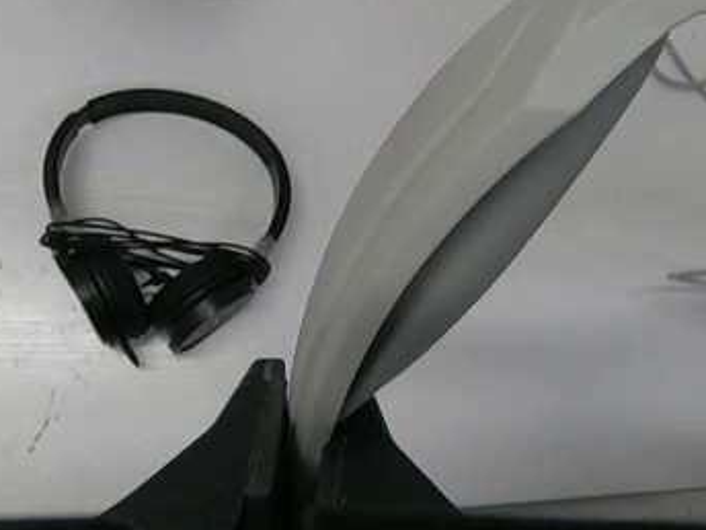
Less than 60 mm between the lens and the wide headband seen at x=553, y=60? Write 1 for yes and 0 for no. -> 0
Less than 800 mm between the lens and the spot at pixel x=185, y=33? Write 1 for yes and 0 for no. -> 1
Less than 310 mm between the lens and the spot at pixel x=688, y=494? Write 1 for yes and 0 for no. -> 0
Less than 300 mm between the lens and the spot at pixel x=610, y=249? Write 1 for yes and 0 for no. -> 0
